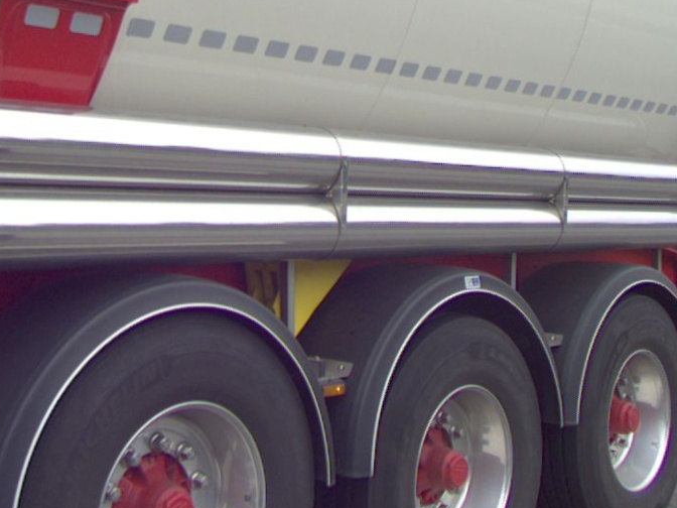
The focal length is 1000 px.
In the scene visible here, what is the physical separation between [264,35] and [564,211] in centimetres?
179

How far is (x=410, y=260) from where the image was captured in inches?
159

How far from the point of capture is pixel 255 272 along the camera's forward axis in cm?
353

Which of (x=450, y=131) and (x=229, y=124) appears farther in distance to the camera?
(x=450, y=131)

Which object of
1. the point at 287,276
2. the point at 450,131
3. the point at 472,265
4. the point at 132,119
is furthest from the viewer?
the point at 472,265

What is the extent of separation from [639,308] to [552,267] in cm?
44

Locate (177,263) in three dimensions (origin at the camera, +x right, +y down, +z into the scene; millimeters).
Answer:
(-477, 28, 2939)

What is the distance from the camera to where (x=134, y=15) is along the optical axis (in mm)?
2584

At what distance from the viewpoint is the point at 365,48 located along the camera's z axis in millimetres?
3233

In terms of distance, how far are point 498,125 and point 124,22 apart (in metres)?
2.02

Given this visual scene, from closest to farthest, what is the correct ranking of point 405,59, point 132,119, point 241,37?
point 132,119 → point 241,37 → point 405,59

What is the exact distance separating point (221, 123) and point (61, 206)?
2.53 feet

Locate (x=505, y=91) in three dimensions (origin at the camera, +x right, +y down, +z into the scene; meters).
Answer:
(0.64, -0.62, 4.03)

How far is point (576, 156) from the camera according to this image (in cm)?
434

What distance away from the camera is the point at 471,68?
3784mm

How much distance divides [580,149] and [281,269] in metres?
1.68

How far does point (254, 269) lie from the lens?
3408 mm

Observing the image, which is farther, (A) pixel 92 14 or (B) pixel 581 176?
(B) pixel 581 176

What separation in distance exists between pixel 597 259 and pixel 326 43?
214 centimetres

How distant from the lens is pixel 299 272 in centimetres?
369

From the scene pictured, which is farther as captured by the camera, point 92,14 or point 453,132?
point 453,132

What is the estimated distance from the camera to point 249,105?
3151 mm

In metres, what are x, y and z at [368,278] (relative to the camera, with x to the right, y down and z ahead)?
(0.10, 0.08, 3.65)
